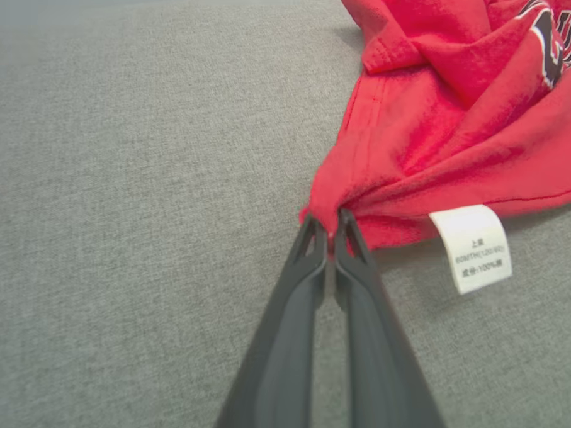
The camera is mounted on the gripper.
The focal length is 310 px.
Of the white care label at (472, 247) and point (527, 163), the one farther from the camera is point (527, 163).
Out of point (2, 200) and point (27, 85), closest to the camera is point (2, 200).
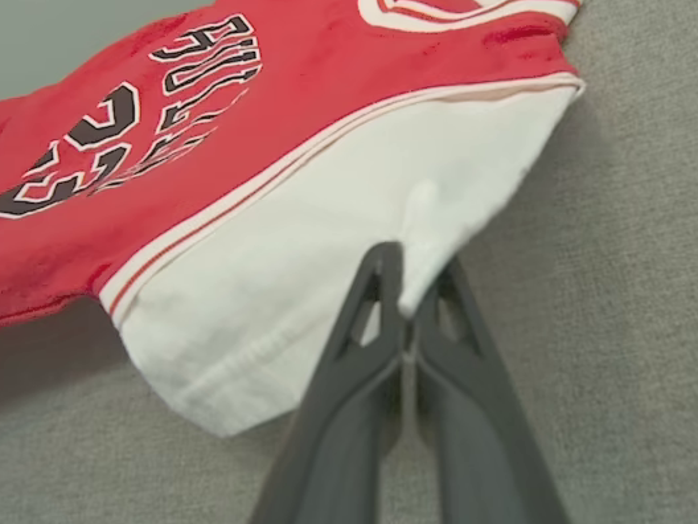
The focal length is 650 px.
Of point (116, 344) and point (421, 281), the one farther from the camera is point (116, 344).
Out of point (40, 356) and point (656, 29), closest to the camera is point (656, 29).
